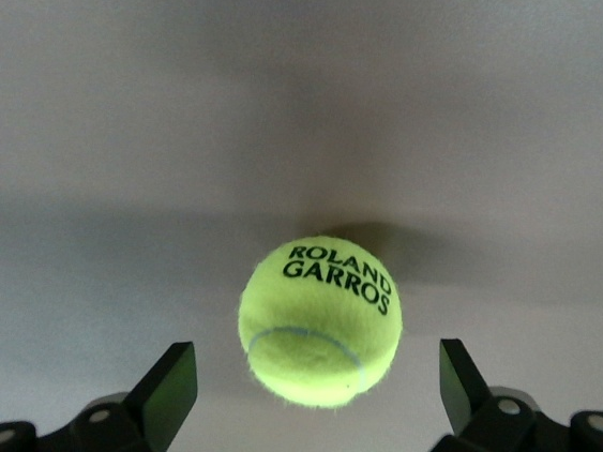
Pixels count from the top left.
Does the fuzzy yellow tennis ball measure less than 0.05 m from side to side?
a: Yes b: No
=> b
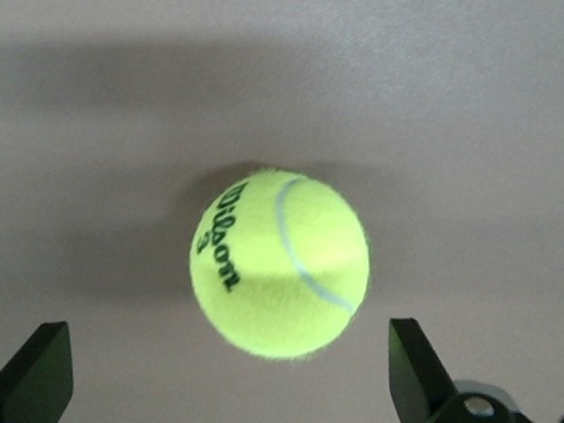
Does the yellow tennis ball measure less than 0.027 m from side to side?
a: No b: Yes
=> a
